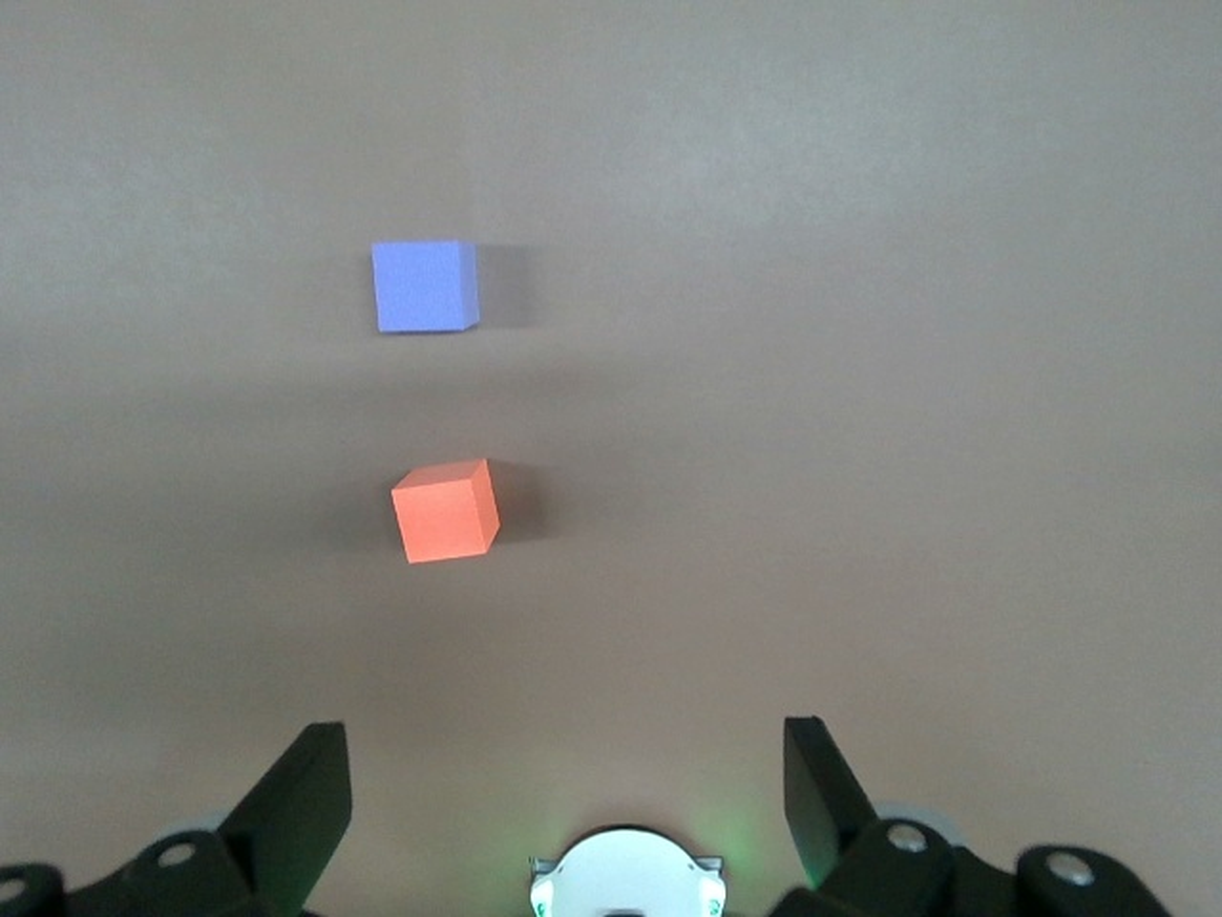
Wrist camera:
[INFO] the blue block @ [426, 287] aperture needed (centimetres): 7.2
